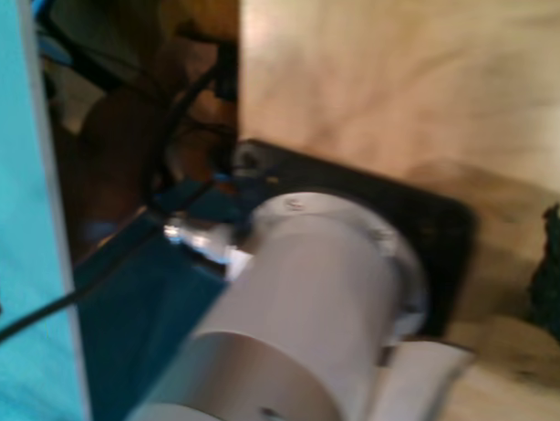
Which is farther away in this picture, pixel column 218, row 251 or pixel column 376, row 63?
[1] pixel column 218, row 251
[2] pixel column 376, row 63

[1] pixel column 218, row 251

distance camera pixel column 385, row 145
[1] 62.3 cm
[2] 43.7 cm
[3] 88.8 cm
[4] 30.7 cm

[4] 30.7 cm

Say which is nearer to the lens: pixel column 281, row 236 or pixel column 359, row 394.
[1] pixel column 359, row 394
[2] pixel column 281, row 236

[1] pixel column 359, row 394

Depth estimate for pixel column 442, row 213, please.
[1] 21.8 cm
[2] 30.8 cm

[2] 30.8 cm

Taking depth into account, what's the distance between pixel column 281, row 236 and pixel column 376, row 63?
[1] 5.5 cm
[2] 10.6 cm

[2] 10.6 cm

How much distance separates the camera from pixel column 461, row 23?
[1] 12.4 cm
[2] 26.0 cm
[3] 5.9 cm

[2] 26.0 cm

